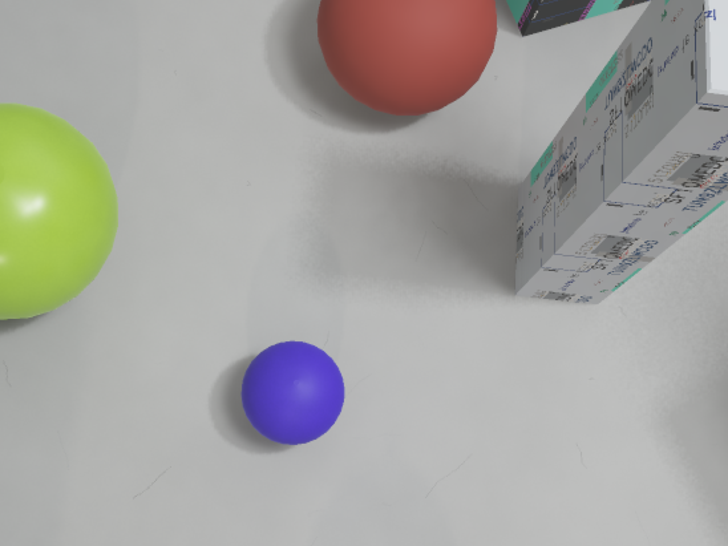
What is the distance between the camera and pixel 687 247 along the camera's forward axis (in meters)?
0.478

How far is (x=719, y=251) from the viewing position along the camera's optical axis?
480mm

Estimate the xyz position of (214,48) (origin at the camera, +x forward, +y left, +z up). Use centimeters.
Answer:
(47.8, 6.6, 9.9)

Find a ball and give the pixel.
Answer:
[292,392]

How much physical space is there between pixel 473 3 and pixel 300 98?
9.1 centimetres

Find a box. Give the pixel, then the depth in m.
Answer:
[682, 114], 0.293 m

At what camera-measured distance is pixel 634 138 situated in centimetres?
33.0

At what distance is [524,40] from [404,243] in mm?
116

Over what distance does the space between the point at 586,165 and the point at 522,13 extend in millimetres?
139

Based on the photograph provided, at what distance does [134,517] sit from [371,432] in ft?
0.321

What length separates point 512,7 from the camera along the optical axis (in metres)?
0.499

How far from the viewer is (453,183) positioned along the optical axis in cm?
47.3

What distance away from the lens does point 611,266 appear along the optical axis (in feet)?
1.361

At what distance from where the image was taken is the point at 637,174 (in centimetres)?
33.1

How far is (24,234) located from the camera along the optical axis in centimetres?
37.2

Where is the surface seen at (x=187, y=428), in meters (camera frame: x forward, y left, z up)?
(0.428, 0.070, -0.061)
